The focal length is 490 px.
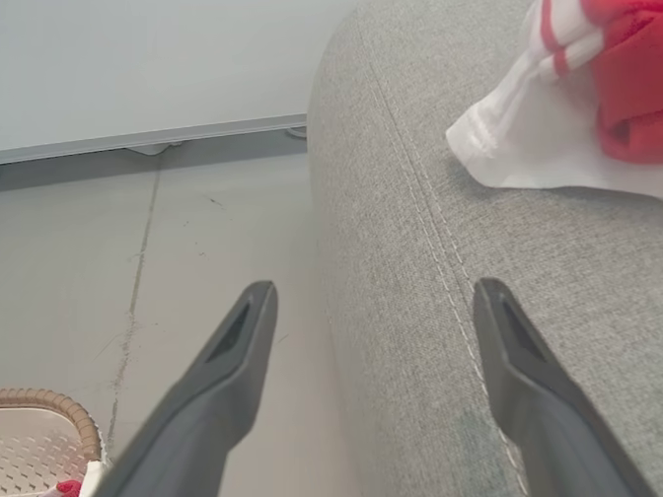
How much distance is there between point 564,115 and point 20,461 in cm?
44.8

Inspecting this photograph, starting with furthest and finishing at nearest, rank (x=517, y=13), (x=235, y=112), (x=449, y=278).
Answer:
(x=235, y=112), (x=517, y=13), (x=449, y=278)

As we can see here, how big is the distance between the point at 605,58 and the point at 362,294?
0.448 ft

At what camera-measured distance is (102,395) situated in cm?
50.6

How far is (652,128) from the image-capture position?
123 millimetres

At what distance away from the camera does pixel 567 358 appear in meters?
0.133

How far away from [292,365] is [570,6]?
1.455 feet

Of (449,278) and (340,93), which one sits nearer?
(449,278)

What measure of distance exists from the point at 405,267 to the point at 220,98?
0.556 meters

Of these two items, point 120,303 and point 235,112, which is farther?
point 235,112

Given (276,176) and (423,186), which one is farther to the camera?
(276,176)

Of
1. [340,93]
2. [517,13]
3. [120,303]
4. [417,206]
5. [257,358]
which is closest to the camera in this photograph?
[257,358]

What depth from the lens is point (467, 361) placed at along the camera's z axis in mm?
152

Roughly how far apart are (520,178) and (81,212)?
0.650m

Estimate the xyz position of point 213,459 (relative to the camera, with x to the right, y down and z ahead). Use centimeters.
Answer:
(-1.8, 3.2, 7.8)

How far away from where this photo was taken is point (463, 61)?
8.89 inches

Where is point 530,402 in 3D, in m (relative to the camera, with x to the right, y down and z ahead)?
(0.031, 0.024, 0.076)

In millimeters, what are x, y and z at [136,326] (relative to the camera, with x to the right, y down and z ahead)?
(-211, 85, 553)

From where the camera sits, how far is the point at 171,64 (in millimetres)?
618

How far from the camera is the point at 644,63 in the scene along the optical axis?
111 mm

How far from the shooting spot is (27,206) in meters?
0.690

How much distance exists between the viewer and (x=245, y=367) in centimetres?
8.6

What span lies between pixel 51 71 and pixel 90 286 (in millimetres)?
266
